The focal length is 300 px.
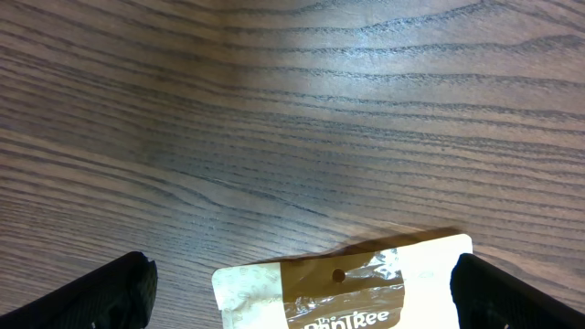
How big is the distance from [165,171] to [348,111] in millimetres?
100

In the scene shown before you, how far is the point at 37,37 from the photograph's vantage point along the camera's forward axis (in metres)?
0.131

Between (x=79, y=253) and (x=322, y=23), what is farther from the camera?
(x=79, y=253)

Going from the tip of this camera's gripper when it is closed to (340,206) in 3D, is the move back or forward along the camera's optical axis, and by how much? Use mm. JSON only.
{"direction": "forward", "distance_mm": 73}

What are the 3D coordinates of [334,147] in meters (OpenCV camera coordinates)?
(0.021, -0.009, 0.156)

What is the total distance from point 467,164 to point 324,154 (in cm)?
8.0

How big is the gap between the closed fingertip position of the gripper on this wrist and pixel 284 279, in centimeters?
8.9

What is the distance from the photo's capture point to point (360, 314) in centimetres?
17.9

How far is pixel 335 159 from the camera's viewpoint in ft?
0.518

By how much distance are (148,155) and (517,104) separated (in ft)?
0.630

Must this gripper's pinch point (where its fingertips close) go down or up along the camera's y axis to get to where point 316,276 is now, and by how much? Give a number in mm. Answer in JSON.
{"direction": "down", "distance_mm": 32}

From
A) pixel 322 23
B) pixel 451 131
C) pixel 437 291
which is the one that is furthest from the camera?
pixel 437 291

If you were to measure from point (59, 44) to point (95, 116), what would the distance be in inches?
1.34

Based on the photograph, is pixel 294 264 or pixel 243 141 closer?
pixel 243 141

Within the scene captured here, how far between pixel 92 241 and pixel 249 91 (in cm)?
12.7

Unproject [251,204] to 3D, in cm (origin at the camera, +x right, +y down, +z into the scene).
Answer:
(-2.3, 2.2, 16.6)

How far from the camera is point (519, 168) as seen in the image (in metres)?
0.164

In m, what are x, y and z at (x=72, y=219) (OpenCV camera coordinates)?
(-0.124, 0.031, 0.165)

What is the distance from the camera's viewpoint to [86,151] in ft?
0.496

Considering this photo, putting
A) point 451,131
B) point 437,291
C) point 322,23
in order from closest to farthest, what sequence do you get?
1. point 322,23
2. point 451,131
3. point 437,291

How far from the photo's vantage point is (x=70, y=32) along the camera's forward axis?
0.431 ft

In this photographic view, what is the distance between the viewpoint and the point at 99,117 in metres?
0.145

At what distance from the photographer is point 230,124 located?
0.149 meters

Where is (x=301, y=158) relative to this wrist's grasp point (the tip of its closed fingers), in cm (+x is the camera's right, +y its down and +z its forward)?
(0.5, -3.7, 6.2)

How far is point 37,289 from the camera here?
0.182 meters

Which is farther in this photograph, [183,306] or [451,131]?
[183,306]

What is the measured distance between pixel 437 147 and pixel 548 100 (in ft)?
0.195
